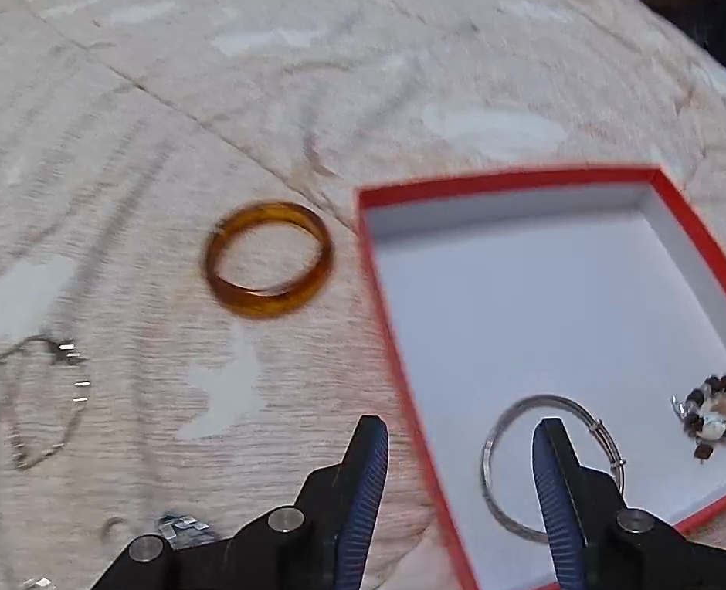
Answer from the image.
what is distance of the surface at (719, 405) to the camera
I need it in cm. 20.3
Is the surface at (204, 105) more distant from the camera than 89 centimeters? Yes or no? No
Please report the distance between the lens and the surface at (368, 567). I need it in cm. 17.5
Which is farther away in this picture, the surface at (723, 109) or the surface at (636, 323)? surface at (723, 109)
